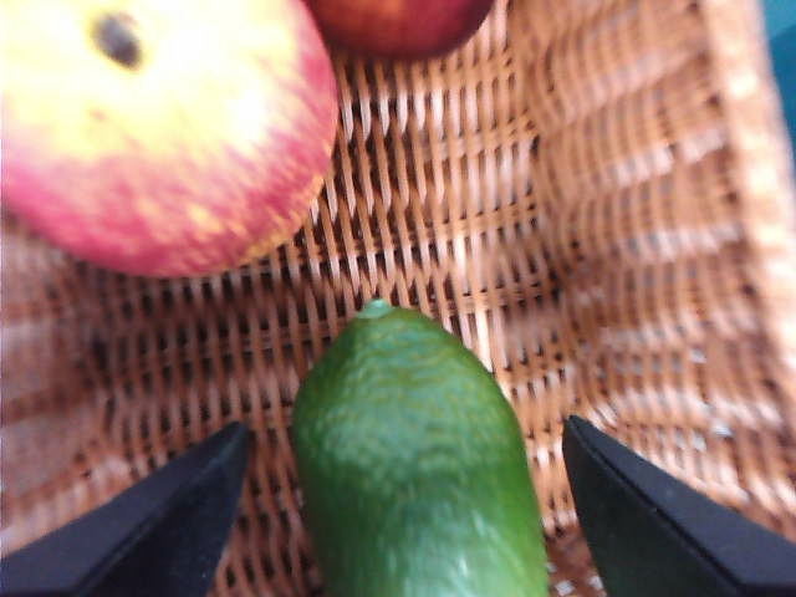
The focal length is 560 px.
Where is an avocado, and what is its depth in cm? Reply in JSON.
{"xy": [416, 479], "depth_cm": 10.8}
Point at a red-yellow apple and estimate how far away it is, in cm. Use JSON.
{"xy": [149, 124], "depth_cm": 9.3}
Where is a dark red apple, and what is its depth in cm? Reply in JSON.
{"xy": [398, 19], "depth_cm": 12.3}
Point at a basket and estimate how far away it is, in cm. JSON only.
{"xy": [622, 249], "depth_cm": 14.9}
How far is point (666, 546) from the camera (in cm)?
8.2
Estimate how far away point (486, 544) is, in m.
0.109
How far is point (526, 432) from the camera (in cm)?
17.0
